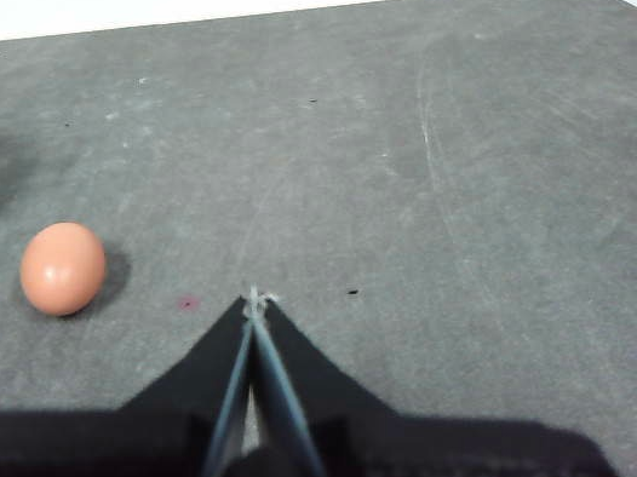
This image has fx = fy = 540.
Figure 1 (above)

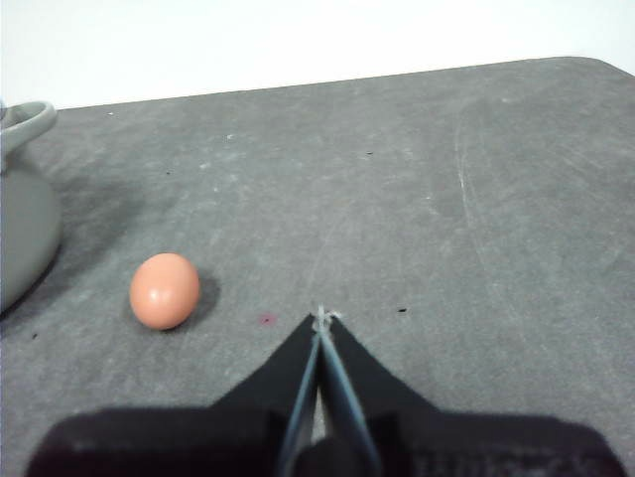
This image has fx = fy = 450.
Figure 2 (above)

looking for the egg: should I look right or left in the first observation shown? left
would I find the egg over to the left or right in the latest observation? left
